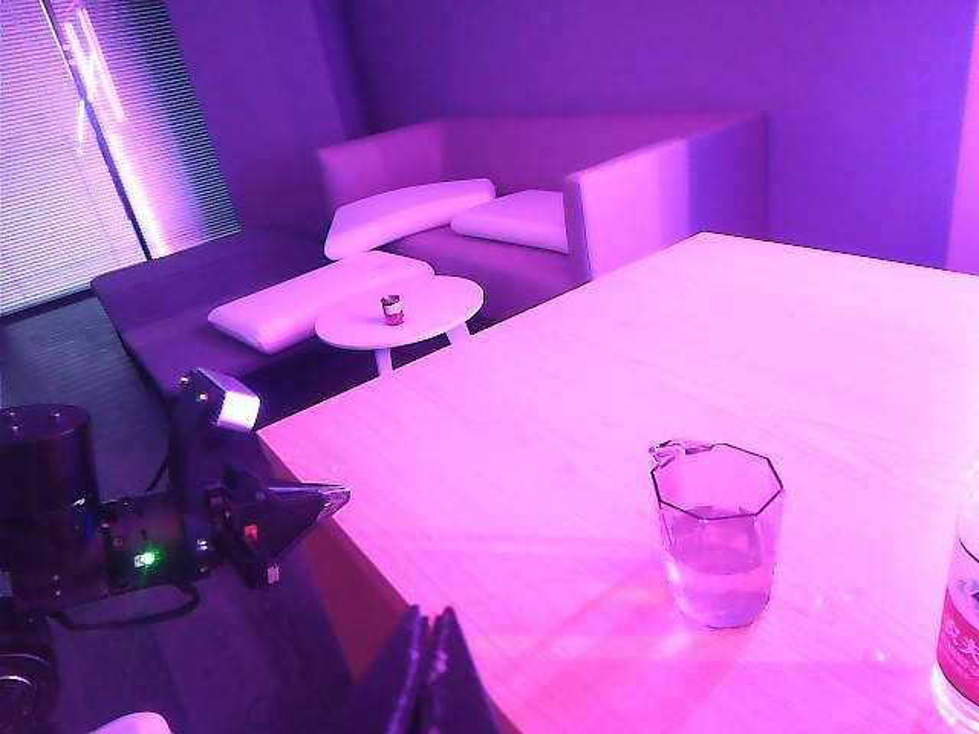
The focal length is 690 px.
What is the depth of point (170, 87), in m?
3.402
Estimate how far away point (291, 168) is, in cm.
349.2
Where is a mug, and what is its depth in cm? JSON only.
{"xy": [718, 535], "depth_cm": 42.0}
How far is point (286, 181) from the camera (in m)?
3.504
